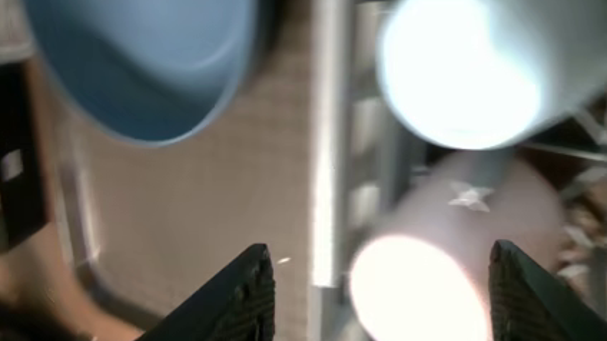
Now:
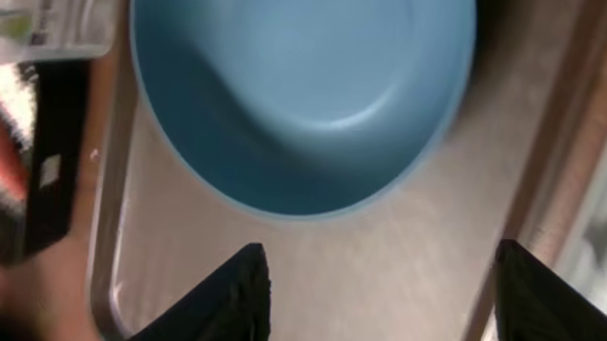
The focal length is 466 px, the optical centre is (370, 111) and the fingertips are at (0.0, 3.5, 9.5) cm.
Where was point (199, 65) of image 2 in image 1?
[94, 40]
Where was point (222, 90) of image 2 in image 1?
[119, 58]
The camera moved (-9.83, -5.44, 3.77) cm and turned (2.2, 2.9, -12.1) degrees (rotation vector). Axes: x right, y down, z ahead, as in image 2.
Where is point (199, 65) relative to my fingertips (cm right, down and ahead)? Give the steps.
In image 1: (94, 40)
Lens distortion: small
Without the rotation = (94, 40) rotated by (-2.2, -2.9, 12.1) degrees = (83, -4)
Shift in x = 83 - 199 = -116 px
Pixels from centre = 83 - 370 = -287 px
Depth = (focal length * move right - pixels from centre * move ahead) / shift = (466 * (-9.83) - (-287) * 3.77) / (-116) = (-4580.78 - (-1081.99)) / (-116) = -3498.79 / (-116) = 30.2 cm
Right of the camera = (x - centre x) * depth / focal length = (199 - 370) * 30.2 / 466 = -11.1 cm
Down from the camera = (y - centre y) * depth / focal length = (65 - 111) * 30.2 / 466 = -3.0 cm
Offset = (right, down, depth) - fingertips = (-11.1, -3.0, 30.2) - (0.0, 3.5, 9.5) = (-11.1, -6.5, 20.7) cm
If I closed now, would that point be between the fingertips? no
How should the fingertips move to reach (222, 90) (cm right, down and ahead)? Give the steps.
In image 1: (119, 58)
Lens distortion: small
Without the rotation = (119, 58) rotated by (-2.2, -2.9, 12.1) degrees = (105, 20)
Shift in x = 105 - 222 = -117 px
Pixels from centre = 105 - 370 = -265 px
Depth = (focal length * move right - pixels from centre * move ahead) / shift = (466 * (-9.83) - (-265) * 3.77) / (-117) = (-4580.78 - (-999.05)) / (-117) = -3581.73 / (-117) = 30.6 cm
Right of the camera = (x - centre x) * depth / focal length = (222 - 370) * 30.6 / 466 = -9.7 cm
Down from the camera = (y - centre y) * depth / focal length = (90 - 111) * 30.6 / 466 = -1.4 cm
Offset = (right, down, depth) - fingertips = (-9.7, -1.4, 30.6) - (0.0, 3.5, 9.5) = (-9.7, -4.9, 21.1) cm
If I closed now, would that point be between the fingertips? no
